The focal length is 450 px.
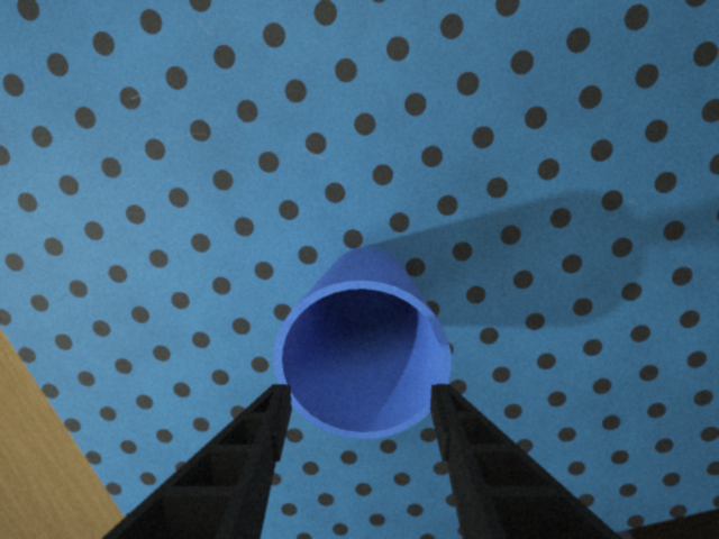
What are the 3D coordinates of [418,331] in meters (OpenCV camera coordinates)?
(0.027, 0.028, 0.202)

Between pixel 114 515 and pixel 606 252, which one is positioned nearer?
pixel 606 252

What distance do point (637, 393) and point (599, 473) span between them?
5.8 centimetres

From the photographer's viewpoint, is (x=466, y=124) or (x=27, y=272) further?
(x=27, y=272)

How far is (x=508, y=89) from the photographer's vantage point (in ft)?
0.69

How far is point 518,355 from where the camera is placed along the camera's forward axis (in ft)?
0.83

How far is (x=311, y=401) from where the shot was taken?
0.580 feet

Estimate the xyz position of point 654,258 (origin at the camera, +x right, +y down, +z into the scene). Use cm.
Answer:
(15.4, -0.6, 23.2)

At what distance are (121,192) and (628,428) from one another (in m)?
0.32

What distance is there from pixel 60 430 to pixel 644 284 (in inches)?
56.65

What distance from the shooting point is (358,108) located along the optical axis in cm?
21.6

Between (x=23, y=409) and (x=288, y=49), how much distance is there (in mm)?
1400

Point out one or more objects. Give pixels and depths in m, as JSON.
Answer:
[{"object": "cup", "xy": [363, 348], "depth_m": 0.224}]

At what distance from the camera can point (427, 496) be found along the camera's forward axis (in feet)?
0.93

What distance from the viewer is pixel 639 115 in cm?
21.2

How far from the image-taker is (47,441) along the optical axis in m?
1.23

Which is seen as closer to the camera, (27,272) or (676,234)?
(676,234)

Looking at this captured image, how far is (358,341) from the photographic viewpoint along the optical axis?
0.751ft
